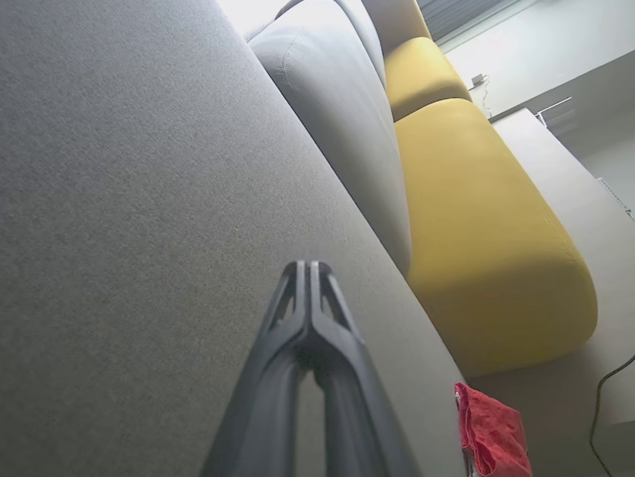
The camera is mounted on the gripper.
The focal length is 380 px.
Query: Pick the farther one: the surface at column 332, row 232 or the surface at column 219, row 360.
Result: The surface at column 332, row 232.
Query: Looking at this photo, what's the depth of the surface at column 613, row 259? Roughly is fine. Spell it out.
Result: Forty-one inches.
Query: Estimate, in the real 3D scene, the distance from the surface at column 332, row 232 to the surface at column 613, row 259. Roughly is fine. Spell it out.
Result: Forty inches.
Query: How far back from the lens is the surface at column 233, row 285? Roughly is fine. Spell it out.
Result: Nine inches.
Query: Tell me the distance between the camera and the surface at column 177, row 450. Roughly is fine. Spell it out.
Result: Seven inches.
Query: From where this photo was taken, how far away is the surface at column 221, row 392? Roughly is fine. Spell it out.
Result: Eight inches.
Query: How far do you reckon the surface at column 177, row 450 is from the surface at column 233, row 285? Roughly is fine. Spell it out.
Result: Four inches.
